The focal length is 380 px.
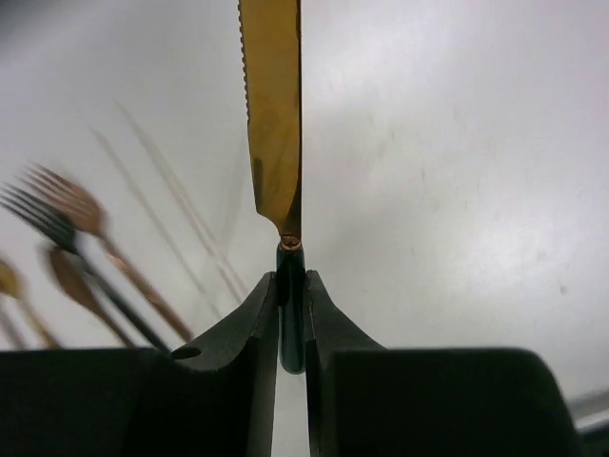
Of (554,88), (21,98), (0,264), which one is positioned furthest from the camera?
(0,264)

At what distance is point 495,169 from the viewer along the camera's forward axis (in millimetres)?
252

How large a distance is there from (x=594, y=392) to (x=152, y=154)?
0.373 meters

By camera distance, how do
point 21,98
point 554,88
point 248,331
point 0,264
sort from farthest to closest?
point 0,264, point 21,98, point 554,88, point 248,331

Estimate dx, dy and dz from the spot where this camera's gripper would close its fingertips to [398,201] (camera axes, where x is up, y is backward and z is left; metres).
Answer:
(0.040, -0.114, -0.069)

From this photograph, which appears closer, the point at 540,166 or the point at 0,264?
the point at 540,166

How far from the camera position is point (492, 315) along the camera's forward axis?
10.83 inches

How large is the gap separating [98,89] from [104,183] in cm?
6.7

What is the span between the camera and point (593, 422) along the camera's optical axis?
0.287 meters

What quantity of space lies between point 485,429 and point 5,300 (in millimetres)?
393

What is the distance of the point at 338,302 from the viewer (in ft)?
0.934

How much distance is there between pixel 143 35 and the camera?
0.255 m

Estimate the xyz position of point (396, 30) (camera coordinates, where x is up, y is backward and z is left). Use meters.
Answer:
(0.128, -0.239, -0.058)

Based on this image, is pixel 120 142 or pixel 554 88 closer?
pixel 554 88

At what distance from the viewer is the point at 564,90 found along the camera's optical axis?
237mm

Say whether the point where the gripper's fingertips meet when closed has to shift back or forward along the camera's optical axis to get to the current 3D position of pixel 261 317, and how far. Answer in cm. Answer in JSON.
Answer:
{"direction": "back", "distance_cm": 5.3}

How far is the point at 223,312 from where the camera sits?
0.296 m

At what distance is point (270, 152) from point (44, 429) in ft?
0.317

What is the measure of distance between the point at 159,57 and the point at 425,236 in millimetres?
224

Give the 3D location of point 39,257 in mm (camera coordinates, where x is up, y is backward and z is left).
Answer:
(-21, -302, 216)

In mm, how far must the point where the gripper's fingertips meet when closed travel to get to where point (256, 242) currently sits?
136

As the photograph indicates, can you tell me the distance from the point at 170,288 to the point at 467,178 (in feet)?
0.771

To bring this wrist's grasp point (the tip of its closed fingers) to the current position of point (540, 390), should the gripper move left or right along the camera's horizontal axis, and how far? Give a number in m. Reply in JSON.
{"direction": "right", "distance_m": 0.025}

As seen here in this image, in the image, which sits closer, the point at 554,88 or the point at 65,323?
the point at 554,88

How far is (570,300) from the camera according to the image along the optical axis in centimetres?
26.7

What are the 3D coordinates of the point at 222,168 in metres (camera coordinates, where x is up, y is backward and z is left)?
(0.045, -0.271, 0.060)

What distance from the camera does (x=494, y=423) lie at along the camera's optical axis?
0.029 meters
